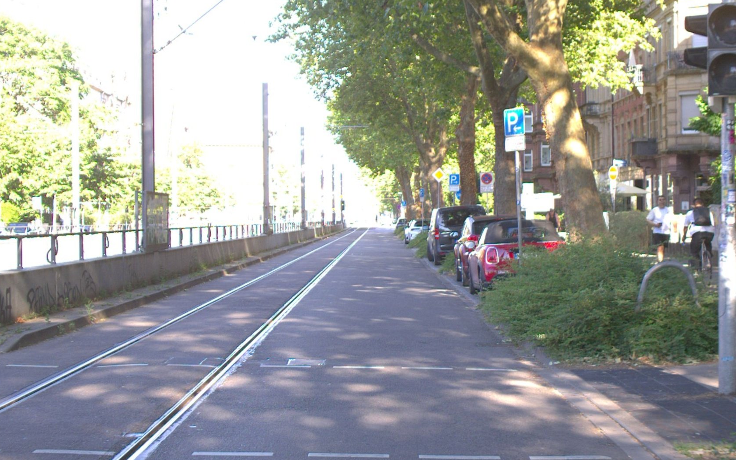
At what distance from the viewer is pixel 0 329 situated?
1684 centimetres

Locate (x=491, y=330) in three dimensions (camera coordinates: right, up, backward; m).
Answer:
(1.64, -1.33, -19.91)

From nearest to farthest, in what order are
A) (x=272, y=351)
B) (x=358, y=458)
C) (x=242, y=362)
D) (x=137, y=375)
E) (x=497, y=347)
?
(x=358, y=458)
(x=137, y=375)
(x=242, y=362)
(x=272, y=351)
(x=497, y=347)

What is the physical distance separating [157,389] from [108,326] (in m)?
7.89

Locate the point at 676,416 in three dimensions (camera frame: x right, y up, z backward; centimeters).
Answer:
(217, -131, -1055)

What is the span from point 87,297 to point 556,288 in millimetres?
8255

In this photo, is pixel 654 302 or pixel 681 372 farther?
pixel 654 302

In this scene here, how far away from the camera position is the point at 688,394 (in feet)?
39.3

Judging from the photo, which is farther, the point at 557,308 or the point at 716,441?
the point at 557,308

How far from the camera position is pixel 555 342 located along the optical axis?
15.7 meters

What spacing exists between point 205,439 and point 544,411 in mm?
3026

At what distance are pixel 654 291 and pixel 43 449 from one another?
7.95m

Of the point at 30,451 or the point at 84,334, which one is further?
the point at 84,334

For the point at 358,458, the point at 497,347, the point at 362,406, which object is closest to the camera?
the point at 358,458

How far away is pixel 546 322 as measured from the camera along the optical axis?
54.2ft

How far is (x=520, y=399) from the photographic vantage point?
1173 centimetres

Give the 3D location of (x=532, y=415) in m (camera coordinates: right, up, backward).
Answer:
(1.19, -1.33, -10.84)

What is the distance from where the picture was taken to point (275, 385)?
41.3 feet

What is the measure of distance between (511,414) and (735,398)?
188cm

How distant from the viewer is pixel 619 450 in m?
9.13

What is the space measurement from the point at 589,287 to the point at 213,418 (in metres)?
7.00

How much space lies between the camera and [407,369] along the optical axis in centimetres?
1431

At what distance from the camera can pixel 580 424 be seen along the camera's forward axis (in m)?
10.3
